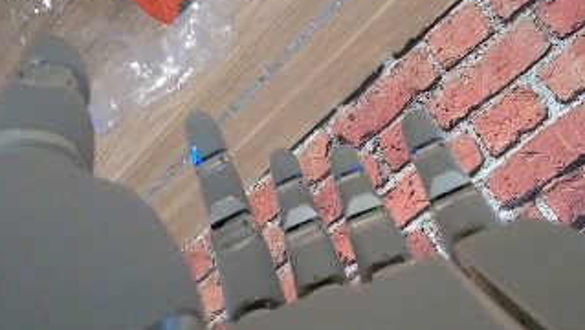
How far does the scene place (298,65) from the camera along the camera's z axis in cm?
47.6

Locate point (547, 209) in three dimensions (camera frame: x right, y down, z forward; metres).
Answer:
(0.362, 0.061, 0.598)

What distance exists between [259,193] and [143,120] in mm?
374

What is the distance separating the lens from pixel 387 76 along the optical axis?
67.0 cm

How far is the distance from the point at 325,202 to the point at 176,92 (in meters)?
0.38

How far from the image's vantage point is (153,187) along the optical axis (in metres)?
0.47

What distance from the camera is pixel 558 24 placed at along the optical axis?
61.1 cm

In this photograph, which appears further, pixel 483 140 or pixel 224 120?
pixel 483 140

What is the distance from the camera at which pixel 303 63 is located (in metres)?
0.48

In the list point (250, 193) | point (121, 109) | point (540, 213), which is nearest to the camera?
point (121, 109)

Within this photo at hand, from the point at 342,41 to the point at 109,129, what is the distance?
29.0cm

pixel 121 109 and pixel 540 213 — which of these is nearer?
pixel 121 109

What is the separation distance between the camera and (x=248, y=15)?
0.35m

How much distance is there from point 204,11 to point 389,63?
42.7 centimetres

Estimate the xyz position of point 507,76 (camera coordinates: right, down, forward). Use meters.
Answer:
(0.312, -0.117, 0.623)

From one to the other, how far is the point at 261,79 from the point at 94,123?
0.610 feet

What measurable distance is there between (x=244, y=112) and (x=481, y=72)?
37.7cm

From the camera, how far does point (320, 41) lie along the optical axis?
0.46m

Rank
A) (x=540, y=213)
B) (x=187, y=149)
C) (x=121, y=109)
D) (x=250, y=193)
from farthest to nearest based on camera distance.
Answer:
(x=250, y=193) > (x=540, y=213) > (x=187, y=149) > (x=121, y=109)

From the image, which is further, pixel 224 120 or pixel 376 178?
pixel 376 178

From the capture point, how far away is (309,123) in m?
0.66

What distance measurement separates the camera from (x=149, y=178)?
1.476 feet

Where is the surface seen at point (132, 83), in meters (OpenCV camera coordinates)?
(-0.123, -0.057, 0.313)
